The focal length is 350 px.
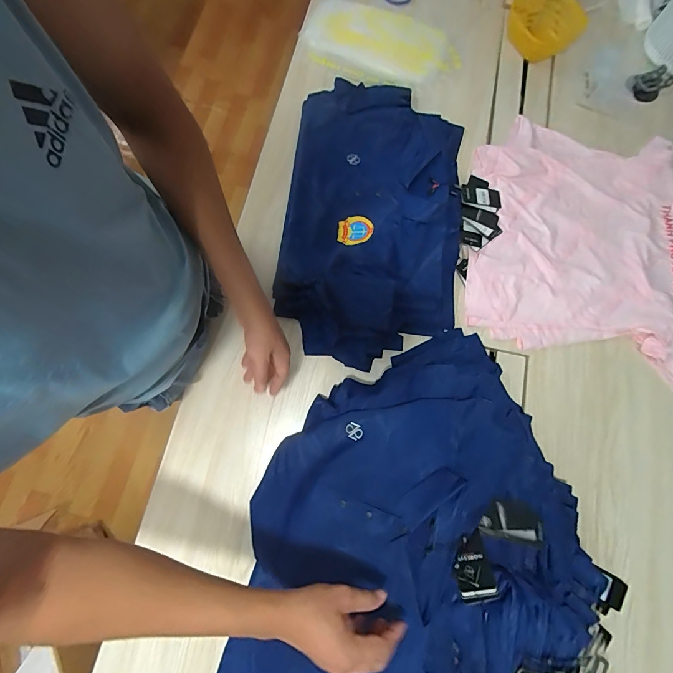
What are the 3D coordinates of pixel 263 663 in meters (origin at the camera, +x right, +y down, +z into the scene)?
(-0.114, 0.514, 0.553)

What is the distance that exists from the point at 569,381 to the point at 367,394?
0.452 meters

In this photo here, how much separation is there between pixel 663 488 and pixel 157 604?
881mm

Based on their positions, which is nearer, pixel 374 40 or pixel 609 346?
pixel 609 346

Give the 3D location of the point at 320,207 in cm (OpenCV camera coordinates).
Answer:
(-3.5, -28.1, 76.9)

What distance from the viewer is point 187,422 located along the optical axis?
674 millimetres

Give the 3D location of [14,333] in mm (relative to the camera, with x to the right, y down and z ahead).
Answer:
(-212, -2, 232)

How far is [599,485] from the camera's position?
700 mm

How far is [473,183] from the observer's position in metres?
0.845

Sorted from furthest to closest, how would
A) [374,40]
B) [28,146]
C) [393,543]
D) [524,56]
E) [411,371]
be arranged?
1. [524,56]
2. [374,40]
3. [411,371]
4. [393,543]
5. [28,146]

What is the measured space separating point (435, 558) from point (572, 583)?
19.9 centimetres

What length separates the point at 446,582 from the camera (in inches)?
19.57

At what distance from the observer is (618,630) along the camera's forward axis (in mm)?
631

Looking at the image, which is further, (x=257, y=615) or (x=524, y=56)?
(x=524, y=56)

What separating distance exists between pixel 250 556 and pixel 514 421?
1.734 feet

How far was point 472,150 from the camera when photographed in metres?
0.855

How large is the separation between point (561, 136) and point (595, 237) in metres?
0.285

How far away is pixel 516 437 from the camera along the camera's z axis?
1.996 feet

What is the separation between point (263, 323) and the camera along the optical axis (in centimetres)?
48.7

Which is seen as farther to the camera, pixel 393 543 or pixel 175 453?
pixel 175 453

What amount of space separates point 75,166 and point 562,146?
1021 mm

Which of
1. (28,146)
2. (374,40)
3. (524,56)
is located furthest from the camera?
(524,56)

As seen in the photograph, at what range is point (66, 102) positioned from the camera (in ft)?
0.748
